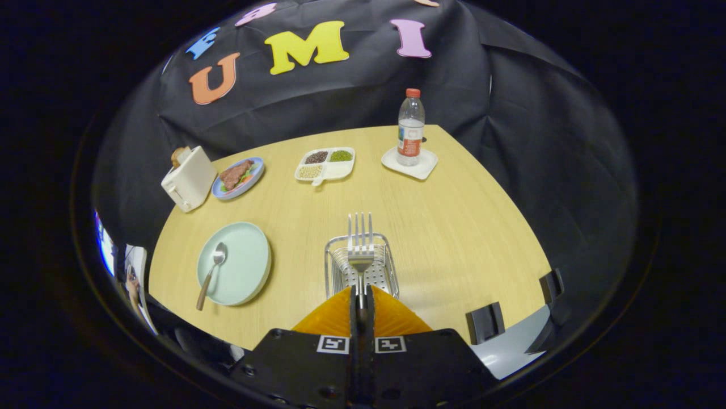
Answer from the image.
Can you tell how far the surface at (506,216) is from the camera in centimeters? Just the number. 32
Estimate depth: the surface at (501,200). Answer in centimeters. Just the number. 35
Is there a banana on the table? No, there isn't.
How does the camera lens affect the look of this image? The wide fisheye-style lens curves the scene and leaves the corners black.
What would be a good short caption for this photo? A gripper holds a fork over a wooden table set with dishes, food and a bottle.
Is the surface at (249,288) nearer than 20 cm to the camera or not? No.
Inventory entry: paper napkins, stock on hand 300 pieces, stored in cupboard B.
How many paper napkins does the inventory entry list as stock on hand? 300 pieces
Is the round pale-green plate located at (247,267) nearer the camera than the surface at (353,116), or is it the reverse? round pale-green plate located at (247,267)
